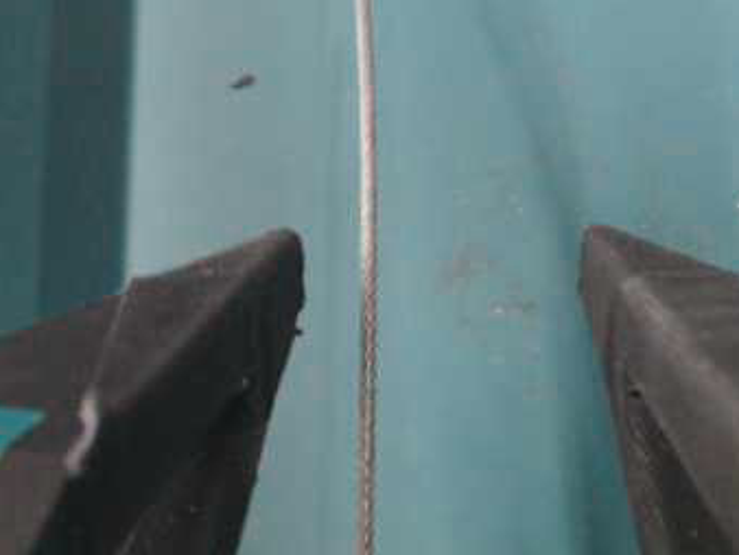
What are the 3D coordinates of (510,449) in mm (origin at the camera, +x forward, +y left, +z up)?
(210, -21, -25)

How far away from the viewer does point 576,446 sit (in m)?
0.209

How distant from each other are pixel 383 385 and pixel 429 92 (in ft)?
0.153

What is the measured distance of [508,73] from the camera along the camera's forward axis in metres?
0.221

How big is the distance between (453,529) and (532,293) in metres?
0.037

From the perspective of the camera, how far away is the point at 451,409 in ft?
0.697

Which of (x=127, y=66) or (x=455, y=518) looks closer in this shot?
(x=455, y=518)

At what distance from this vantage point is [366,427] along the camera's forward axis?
21.2 centimetres

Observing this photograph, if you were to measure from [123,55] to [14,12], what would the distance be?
0.021m

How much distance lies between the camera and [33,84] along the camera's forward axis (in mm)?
231

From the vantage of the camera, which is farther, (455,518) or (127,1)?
(127,1)

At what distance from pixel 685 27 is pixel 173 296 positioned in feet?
0.422

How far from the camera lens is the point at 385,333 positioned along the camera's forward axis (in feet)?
0.709

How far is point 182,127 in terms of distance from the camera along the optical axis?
8.91 inches

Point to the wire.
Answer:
(364, 213)

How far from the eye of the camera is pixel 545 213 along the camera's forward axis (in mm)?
216

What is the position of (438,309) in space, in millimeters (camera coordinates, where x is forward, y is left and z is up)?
(215, -10, -5)
